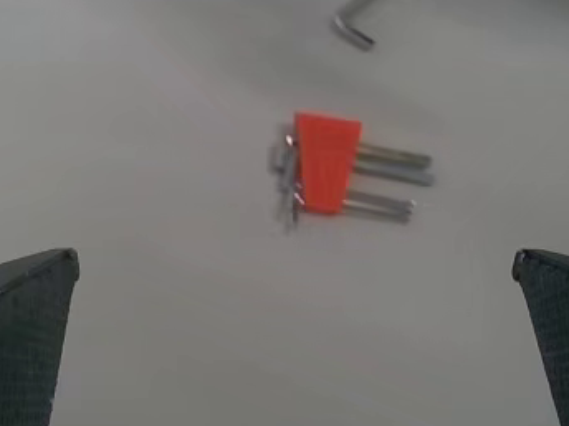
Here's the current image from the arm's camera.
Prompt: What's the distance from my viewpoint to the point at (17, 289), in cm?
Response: 7.7cm.

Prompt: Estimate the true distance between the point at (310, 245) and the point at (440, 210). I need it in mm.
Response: 59mm.

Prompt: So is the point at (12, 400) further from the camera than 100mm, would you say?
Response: No.

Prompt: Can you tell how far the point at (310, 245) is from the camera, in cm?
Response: 25.0cm.

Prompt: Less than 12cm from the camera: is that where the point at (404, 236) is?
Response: No.

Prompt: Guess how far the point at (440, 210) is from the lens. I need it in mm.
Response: 270mm.

